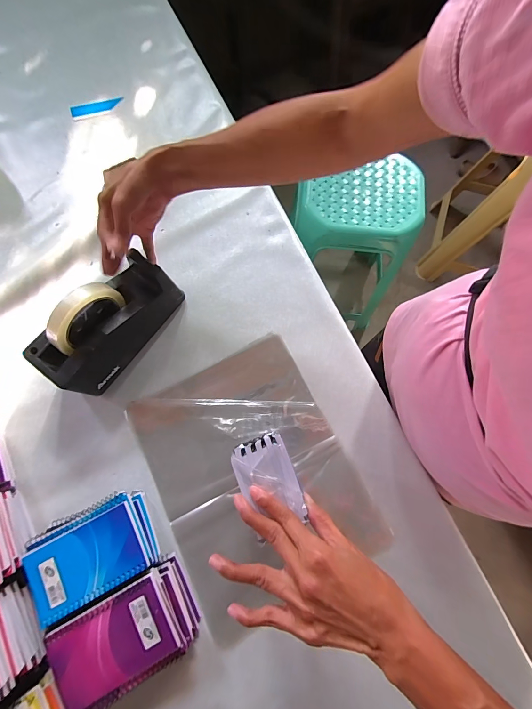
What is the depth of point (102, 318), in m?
0.381
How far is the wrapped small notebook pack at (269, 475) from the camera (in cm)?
31.1
